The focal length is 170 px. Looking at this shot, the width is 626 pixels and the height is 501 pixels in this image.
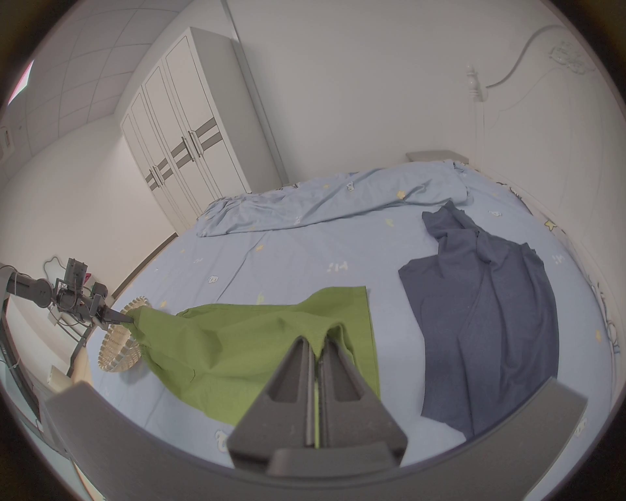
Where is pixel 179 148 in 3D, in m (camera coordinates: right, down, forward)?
(-1.165, -0.897, 1.093)

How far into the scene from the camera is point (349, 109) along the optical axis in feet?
3.524

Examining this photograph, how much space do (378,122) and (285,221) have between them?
46.37 inches

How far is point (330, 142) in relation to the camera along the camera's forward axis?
4.240ft

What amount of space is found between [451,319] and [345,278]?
0.221 meters

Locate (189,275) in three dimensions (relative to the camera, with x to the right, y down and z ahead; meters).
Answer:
(-0.479, 0.097, 0.566)

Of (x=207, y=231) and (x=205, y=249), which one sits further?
(x=207, y=231)

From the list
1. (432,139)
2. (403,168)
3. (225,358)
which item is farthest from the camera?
(432,139)

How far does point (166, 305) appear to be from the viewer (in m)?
0.457

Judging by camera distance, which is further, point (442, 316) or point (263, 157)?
point (263, 157)

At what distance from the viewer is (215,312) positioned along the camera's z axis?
1.231ft

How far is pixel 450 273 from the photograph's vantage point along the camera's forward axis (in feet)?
0.891

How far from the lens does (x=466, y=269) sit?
261 millimetres

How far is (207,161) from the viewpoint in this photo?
1.137 metres

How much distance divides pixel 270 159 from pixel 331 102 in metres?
0.742

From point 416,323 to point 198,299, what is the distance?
55.8 cm

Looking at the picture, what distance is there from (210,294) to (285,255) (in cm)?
25.6

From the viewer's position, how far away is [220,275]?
1.667 ft

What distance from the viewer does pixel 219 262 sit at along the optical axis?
578mm

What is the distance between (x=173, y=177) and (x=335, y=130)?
162.2 centimetres

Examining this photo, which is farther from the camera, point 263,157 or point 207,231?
point 263,157

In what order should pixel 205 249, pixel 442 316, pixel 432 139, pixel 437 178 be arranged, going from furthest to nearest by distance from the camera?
pixel 432 139 > pixel 205 249 > pixel 437 178 > pixel 442 316

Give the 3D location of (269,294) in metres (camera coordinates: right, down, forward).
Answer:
(-0.103, 0.104, 0.390)
